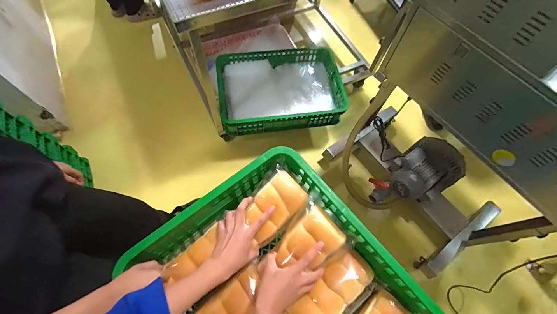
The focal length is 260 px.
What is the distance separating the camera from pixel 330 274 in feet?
1.84

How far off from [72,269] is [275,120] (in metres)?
0.96

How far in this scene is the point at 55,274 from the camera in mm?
380

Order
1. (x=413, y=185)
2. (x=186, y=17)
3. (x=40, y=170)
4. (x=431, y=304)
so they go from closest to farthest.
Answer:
(x=40, y=170), (x=431, y=304), (x=186, y=17), (x=413, y=185)

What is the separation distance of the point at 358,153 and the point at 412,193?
379 mm

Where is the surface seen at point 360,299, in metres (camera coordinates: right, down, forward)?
(0.166, 0.288, 0.526)

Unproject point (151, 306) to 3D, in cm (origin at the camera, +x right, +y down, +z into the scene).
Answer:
(-16.6, 19.6, 34.2)

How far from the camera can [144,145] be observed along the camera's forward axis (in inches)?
60.36

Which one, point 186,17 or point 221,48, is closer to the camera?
point 186,17

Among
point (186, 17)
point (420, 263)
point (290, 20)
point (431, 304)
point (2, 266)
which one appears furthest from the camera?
point (290, 20)

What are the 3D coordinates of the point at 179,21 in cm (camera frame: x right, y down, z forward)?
(-26.5, -36.1, 69.3)

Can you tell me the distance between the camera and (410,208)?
1.34 m

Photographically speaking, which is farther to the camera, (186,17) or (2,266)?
(186,17)

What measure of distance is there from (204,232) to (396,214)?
3.644 feet

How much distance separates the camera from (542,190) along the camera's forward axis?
85.3 cm

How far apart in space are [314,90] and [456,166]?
0.76 metres

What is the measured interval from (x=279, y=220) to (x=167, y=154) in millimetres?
1211

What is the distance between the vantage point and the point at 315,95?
1.39 m

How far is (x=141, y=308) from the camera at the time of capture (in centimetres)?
33.7

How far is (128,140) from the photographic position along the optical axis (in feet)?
4.98

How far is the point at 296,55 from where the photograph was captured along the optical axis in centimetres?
142.2

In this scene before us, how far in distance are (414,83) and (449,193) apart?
703mm

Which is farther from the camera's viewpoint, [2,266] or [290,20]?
[290,20]
